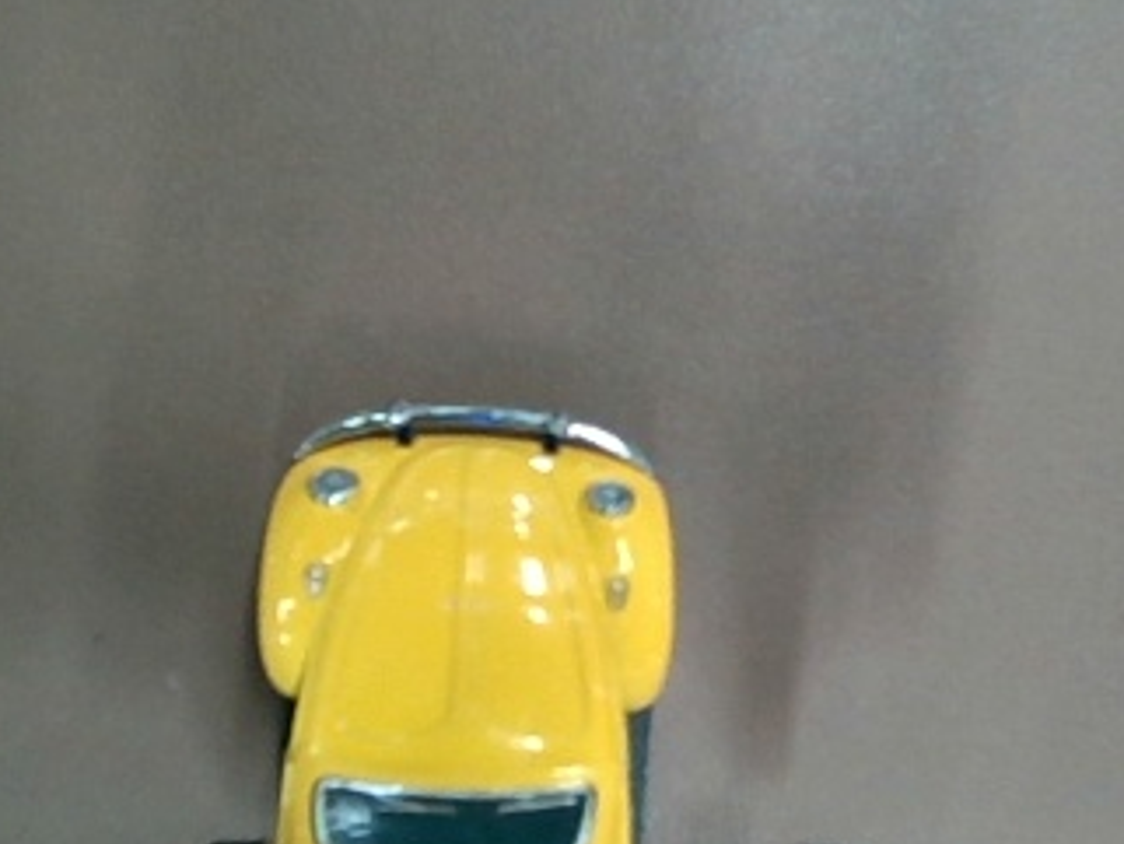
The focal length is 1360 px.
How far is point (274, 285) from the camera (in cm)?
16.2
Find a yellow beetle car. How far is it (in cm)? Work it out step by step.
Location: (467, 562)
Endpoints: (278, 828), (639, 828)
Span in pixels = 639 − 278 = 361 px
True span ≈ 3.7 cm
Depth = focal length × true span / span in pixels = 1360 × 3.7 / 361 = 13.9 cm
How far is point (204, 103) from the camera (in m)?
0.16
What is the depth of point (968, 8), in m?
0.16
